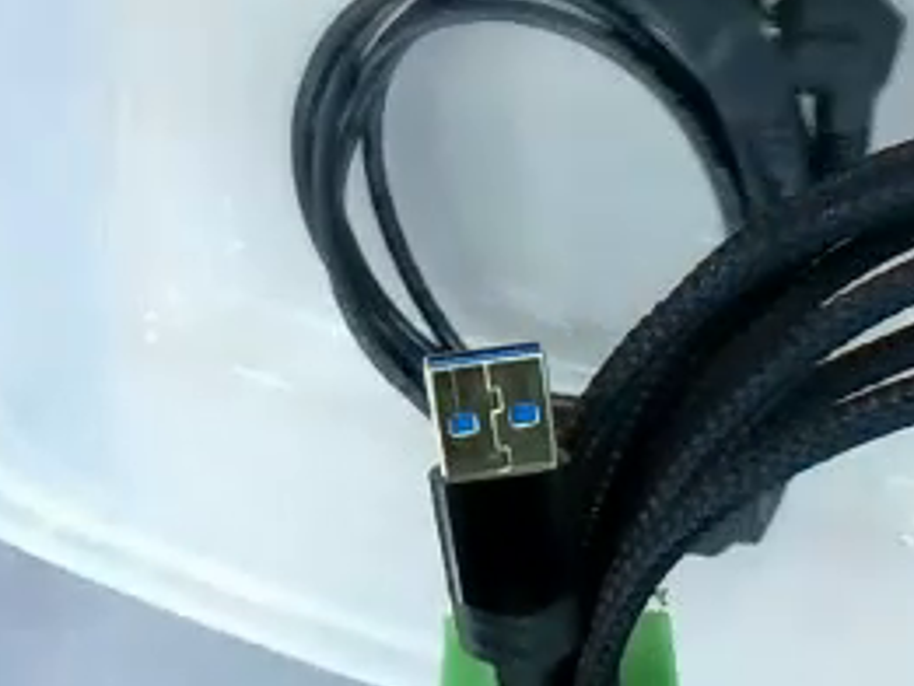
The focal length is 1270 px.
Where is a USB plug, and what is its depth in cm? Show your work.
Position in the image: (495, 442)
Edges: (483, 351), (499, 476)
Span in the image = √((499 - 483)² + (476 - 351)²) = 126 px
Real span ≈ 1.2 cm
Depth = focal length · real span / span in the image = 1270 · 1.2 / 126 = 12.1 cm
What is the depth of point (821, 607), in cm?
40.4
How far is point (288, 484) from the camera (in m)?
0.406
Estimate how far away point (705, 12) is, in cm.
28.1
